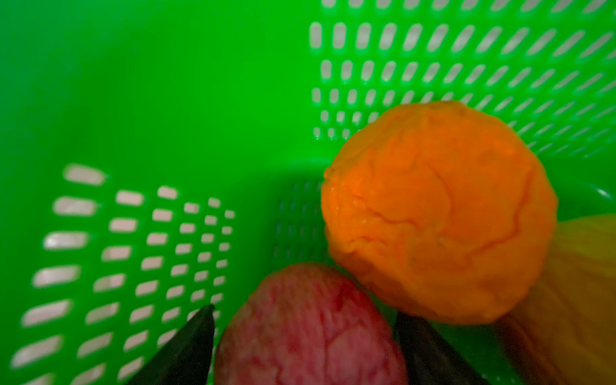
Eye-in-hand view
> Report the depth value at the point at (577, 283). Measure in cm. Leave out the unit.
6.3
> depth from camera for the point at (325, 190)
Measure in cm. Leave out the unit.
7.6
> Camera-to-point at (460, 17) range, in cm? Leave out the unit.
6.2
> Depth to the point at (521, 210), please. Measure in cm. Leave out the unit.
6.3
